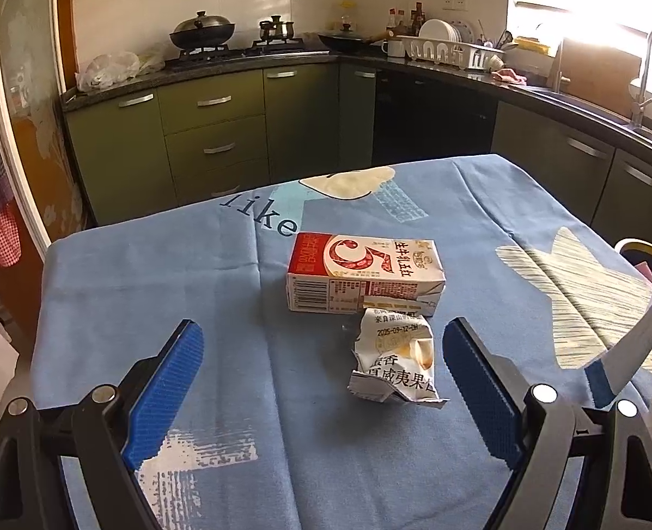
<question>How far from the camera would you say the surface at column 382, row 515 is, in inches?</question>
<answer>Around 5.4 in.</answer>
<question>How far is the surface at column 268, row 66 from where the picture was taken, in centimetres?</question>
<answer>Somewhere near 126.6 cm.</answer>
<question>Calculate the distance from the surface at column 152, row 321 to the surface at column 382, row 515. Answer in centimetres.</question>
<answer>Around 21.0 cm, point to point.</answer>
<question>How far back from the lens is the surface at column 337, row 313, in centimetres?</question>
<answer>Somewhere near 25.1 cm.</answer>
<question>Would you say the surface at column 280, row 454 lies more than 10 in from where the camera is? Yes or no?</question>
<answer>No</answer>
